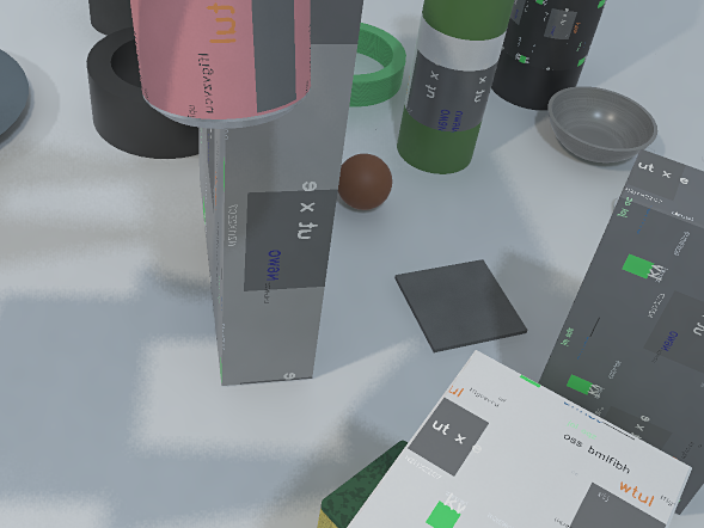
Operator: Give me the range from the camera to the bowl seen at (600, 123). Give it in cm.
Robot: 71.6
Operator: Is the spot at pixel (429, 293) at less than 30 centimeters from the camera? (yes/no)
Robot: No.
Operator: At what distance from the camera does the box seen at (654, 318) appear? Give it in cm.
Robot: 39.2
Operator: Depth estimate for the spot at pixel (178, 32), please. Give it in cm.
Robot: 23.6
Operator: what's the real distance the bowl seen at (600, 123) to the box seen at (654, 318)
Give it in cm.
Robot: 36.1
